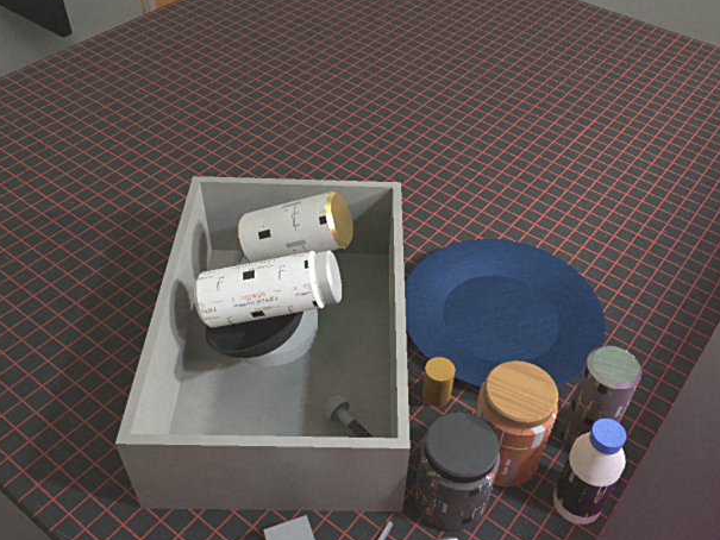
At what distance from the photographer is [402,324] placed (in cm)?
75.9

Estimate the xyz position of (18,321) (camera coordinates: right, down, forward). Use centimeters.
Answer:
(-41.5, 6.3, 91.0)

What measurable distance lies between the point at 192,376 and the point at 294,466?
224 millimetres

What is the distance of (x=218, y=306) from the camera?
0.77m

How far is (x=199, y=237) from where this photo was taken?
922 mm

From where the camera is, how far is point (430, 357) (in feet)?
2.80

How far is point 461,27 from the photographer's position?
4.819ft

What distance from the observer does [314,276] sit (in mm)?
760

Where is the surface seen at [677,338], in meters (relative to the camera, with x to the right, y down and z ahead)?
(0.398, 0.086, 0.906)

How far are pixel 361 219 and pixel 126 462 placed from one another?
42.5cm

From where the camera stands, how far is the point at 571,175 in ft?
3.73

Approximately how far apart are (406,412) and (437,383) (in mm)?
125

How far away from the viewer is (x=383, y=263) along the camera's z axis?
987mm

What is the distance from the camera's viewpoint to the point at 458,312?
0.93 metres

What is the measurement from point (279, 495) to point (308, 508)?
0.04 meters

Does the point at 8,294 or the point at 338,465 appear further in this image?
the point at 8,294

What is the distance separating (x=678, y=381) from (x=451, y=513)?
34.9cm

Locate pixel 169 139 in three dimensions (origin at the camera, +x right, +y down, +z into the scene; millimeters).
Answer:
(-303, -208, 1180)

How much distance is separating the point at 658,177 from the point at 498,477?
2.043ft
